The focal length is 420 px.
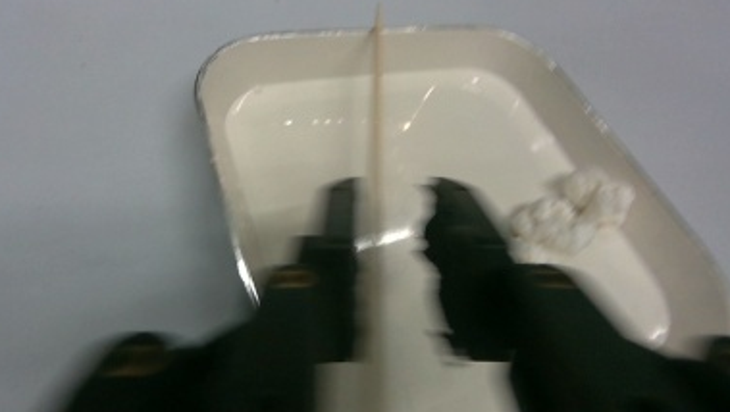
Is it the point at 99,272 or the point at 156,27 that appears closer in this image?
the point at 99,272

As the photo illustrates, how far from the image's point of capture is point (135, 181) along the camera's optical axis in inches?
4.95

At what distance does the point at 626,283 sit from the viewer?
15.3 centimetres

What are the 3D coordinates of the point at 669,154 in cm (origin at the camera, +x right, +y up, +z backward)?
(14.8, 2.5, -20.5)

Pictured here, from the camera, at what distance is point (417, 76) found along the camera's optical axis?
18.2 cm

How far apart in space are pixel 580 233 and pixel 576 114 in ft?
0.172

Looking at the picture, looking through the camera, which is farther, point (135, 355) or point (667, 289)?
point (667, 289)

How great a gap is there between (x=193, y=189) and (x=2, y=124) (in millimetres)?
61

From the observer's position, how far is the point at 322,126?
15.4 centimetres

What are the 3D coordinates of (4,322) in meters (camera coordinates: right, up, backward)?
(-0.087, -0.028, -0.099)

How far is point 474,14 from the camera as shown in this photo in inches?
8.90

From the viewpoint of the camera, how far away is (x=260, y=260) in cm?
12.0

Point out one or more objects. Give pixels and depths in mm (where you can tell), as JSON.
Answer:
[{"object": "thin stick", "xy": [376, 114], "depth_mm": 165}, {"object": "tray", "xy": [228, 133]}]

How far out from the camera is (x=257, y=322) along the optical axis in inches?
2.41

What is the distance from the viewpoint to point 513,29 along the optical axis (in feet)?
0.748

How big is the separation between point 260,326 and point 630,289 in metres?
0.144

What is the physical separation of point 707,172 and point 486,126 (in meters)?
0.119

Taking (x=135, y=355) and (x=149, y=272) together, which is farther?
(x=149, y=272)
